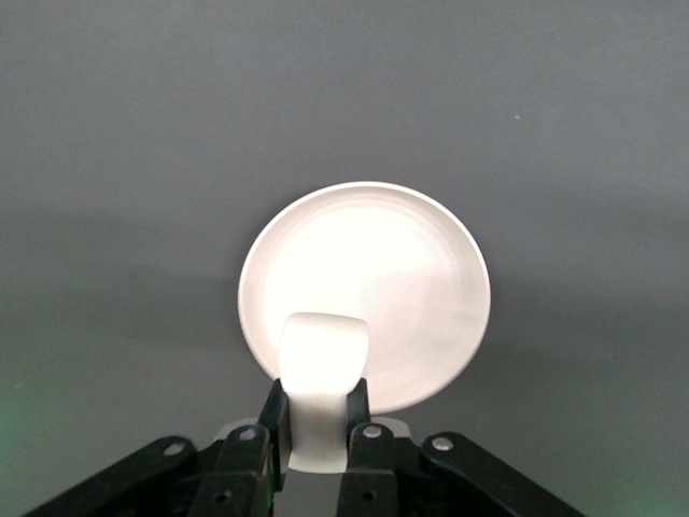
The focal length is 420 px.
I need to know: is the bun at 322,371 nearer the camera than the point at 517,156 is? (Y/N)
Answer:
Y
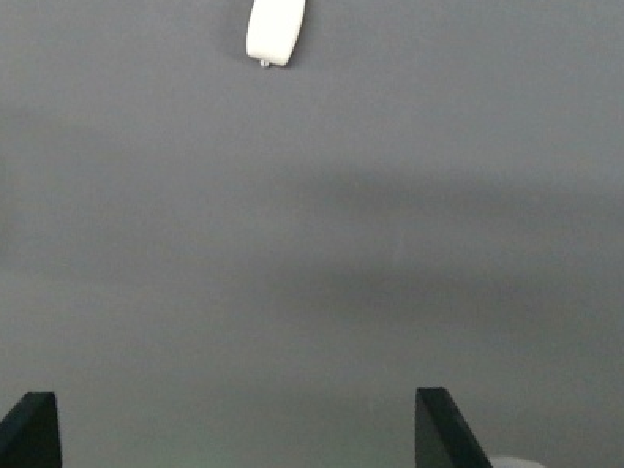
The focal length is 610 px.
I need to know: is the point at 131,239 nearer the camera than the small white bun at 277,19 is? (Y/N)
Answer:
N
